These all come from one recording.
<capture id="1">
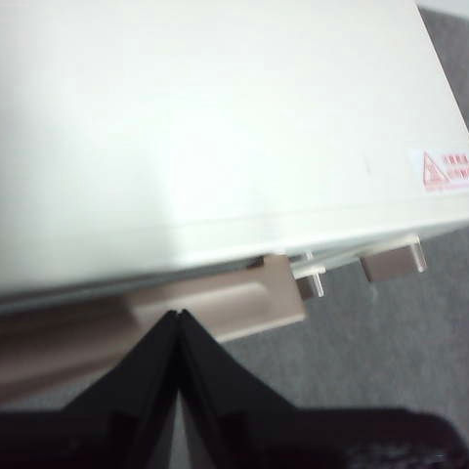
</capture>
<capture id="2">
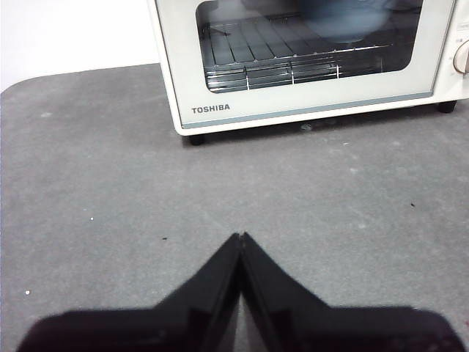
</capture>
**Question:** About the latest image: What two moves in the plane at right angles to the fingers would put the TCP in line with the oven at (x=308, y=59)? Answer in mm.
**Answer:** You'd go 70 millimeters right and 63 millimeters up.

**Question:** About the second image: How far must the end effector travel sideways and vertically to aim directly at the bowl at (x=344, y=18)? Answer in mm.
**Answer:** Roughly 102 millimeters right and 102 millimeters up.

